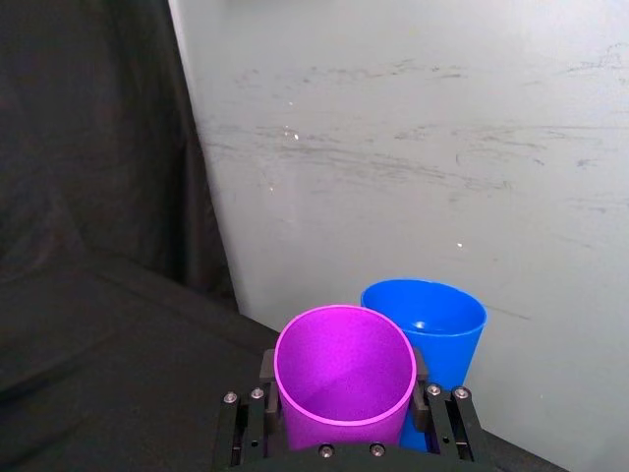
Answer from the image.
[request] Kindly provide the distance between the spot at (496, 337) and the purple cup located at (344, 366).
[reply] 50.4cm.
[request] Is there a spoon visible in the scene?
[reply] No, there is not.
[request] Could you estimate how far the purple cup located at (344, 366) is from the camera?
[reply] 17.2cm.
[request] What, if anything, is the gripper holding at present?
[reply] The gripper is holding a purple cup between its fingers.
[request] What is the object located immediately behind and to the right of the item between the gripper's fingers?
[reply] A blue cup
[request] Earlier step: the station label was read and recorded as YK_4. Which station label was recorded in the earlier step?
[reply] The recorded station label was YK_4.
